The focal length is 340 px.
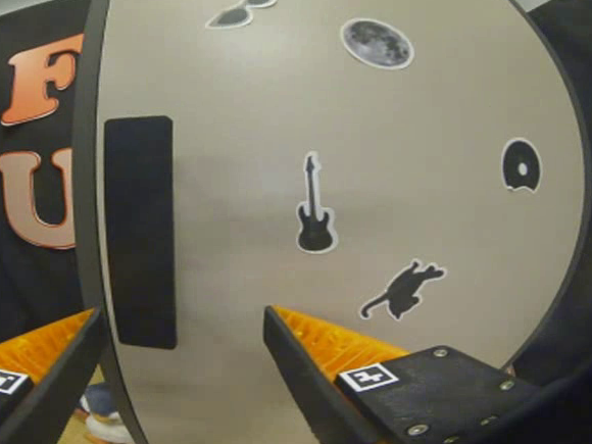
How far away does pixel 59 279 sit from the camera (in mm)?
633

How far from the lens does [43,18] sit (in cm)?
49.2

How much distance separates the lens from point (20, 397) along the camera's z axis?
5.4cm

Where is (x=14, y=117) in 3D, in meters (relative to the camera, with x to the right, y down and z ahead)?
(-0.670, -0.288, 0.534)

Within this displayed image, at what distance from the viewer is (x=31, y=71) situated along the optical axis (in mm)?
520

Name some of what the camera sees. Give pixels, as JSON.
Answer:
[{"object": "black vertical handle", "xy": [140, 232]}]

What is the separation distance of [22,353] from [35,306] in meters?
0.777

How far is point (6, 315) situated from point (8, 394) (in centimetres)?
85.0

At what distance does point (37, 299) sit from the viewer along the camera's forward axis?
0.603m

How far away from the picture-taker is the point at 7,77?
1.629ft

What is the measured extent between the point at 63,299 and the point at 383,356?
2.694ft

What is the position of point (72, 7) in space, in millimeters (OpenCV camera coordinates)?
(-526, -645, 520)

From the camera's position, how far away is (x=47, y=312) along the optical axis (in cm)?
62.1

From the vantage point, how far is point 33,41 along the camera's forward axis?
49.7 cm
